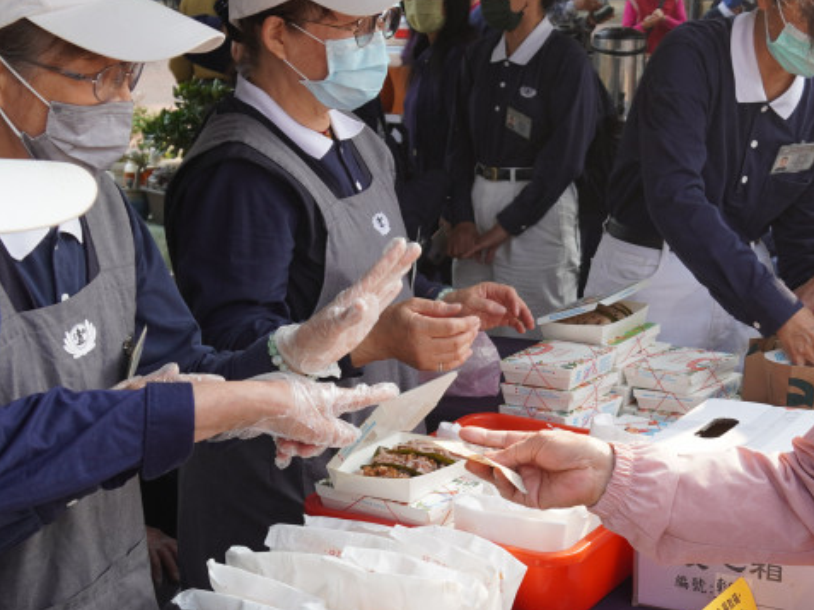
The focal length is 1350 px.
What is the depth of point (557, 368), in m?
3.137
